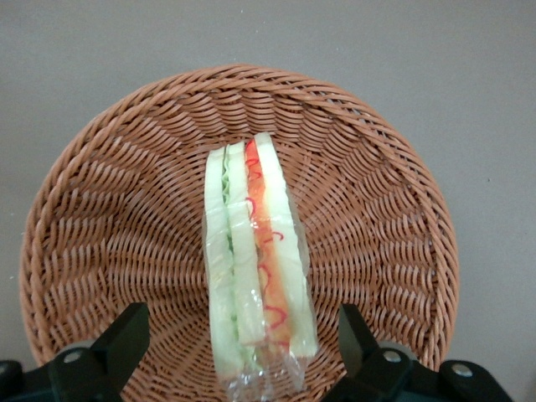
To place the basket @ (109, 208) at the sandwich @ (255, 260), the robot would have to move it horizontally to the right in the image.
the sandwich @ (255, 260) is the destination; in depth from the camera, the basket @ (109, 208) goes closer
